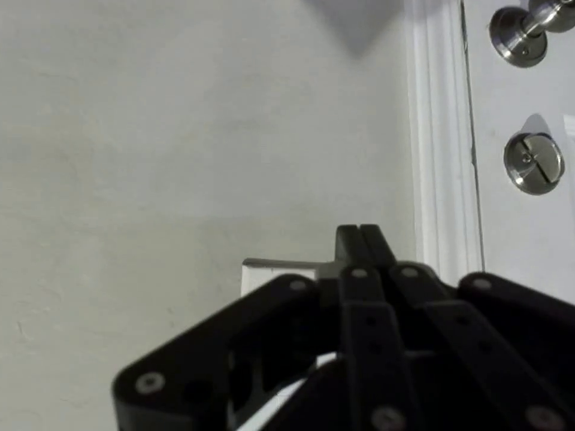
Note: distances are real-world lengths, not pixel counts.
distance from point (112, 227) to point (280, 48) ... 20.4 cm
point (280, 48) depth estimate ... 38.0 cm
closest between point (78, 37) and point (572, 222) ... Point (78, 37)
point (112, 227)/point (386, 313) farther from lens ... Point (112, 227)
